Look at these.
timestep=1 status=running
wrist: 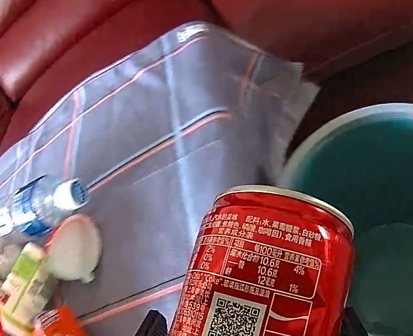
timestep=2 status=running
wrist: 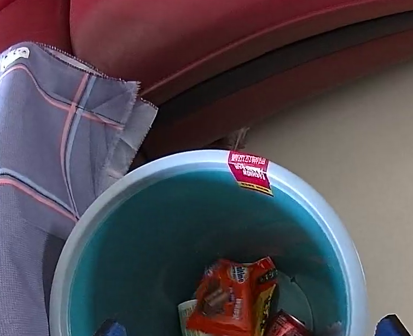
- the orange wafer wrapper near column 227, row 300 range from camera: 38.2cm
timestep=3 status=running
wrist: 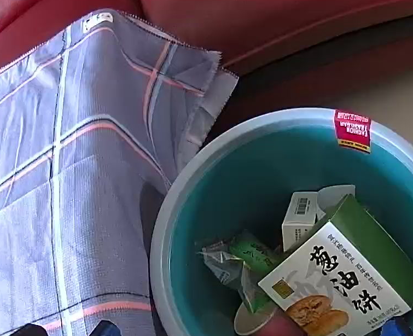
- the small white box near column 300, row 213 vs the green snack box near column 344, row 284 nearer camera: the green snack box
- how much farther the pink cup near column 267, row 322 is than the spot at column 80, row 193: 4.3cm
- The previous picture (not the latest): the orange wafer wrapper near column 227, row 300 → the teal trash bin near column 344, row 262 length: 22.4cm
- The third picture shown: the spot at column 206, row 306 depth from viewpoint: 28.4cm
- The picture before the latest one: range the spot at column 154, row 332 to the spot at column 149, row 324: 1.5cm
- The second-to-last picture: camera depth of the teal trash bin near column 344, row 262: 19.2cm
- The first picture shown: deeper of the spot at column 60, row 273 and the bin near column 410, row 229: the bin near column 410, row 229
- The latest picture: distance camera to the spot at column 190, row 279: 28.1cm
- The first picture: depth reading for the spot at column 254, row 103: 49.7cm
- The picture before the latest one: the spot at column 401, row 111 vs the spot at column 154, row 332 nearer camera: the spot at column 154, row 332
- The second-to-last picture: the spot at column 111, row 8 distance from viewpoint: 46.9cm
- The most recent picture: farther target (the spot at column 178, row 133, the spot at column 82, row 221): the spot at column 178, row 133
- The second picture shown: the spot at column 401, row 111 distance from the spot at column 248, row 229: 59.3cm
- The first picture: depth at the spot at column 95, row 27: 91.0cm
